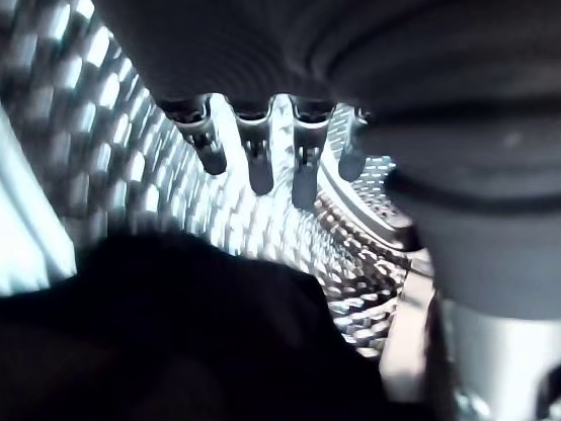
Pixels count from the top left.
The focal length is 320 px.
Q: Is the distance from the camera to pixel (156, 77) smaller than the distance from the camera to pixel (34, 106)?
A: yep
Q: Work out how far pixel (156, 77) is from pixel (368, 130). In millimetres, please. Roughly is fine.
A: 58mm
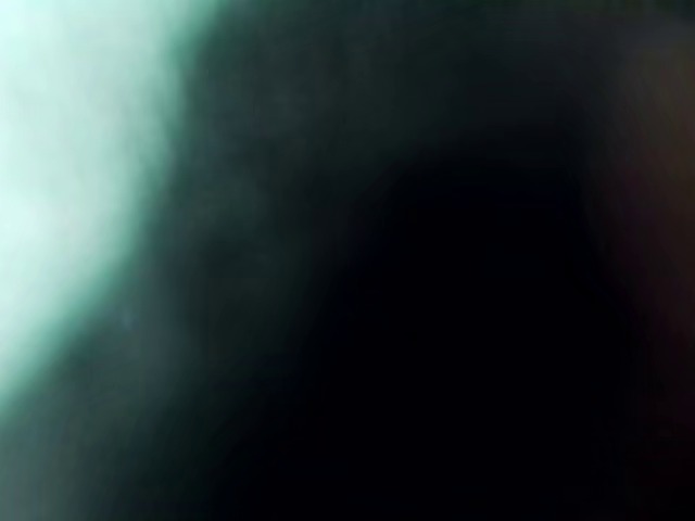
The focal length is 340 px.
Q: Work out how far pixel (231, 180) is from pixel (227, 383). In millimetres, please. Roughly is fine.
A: 50mm
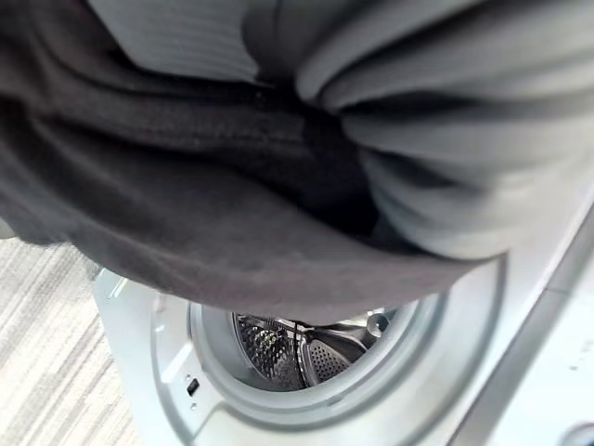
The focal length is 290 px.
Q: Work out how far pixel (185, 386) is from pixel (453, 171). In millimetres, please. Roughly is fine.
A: 378mm
